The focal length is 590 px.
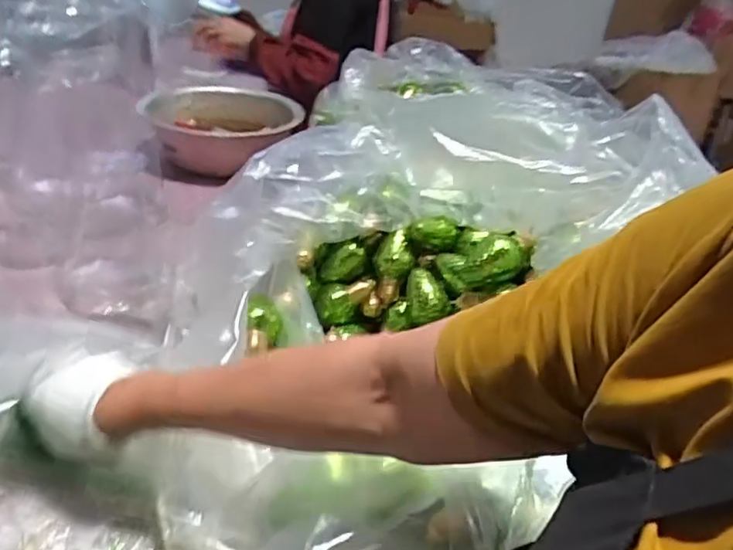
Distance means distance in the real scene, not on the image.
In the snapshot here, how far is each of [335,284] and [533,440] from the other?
45.6 centimetres

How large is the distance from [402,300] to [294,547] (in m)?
0.36

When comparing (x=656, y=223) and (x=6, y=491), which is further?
(x=6, y=491)

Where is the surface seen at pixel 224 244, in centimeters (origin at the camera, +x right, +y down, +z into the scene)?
(-15.7, -3.4, 65.0)

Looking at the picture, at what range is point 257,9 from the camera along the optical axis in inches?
66.99

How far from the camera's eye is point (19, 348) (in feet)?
1.48

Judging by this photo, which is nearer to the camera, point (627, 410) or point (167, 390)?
point (627, 410)

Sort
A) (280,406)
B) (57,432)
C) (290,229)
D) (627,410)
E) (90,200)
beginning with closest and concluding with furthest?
(627,410) → (280,406) → (57,432) → (290,229) → (90,200)

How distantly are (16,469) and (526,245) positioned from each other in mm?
528

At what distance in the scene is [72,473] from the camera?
0.51 meters

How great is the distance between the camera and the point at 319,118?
1.13 metres

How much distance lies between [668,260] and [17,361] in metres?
0.45

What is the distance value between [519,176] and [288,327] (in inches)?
11.12

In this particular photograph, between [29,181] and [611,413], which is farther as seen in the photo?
[29,181]

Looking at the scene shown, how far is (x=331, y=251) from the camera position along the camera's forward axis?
73.3cm

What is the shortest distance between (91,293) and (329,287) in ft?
0.94

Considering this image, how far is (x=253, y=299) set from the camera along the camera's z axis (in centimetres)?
63.9

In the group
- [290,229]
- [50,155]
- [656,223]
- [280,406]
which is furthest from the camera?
[50,155]

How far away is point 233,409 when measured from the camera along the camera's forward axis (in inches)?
15.57

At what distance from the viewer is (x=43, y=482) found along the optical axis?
19.43 inches

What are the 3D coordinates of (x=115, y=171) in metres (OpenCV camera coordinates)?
(-0.411, -0.169, 0.966)

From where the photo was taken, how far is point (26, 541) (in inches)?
17.57

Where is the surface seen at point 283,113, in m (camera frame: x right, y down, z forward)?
(-0.169, -0.328, 1.199)
